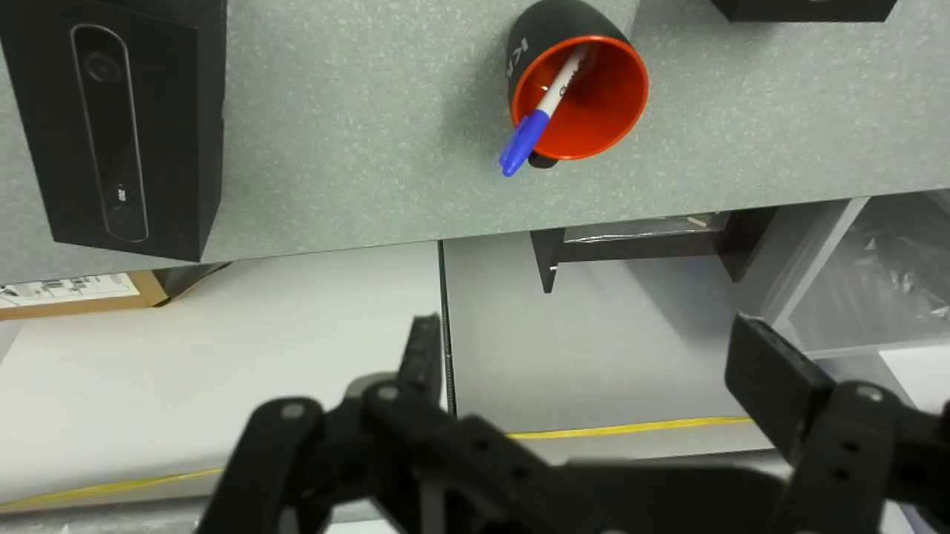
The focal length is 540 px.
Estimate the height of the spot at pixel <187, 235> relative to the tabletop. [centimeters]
7.5
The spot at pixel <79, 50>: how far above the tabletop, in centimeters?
7.2
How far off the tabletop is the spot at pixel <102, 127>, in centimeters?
7.3
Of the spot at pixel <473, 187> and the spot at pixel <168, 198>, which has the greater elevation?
spot at pixel <168, 198>
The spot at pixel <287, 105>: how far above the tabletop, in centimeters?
0.0
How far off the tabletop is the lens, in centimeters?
39.5
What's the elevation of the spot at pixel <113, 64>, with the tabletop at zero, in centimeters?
7.2
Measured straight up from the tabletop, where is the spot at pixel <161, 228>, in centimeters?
7.5
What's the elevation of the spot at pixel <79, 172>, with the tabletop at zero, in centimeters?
7.3
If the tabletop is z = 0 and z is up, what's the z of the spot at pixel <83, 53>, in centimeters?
7.2
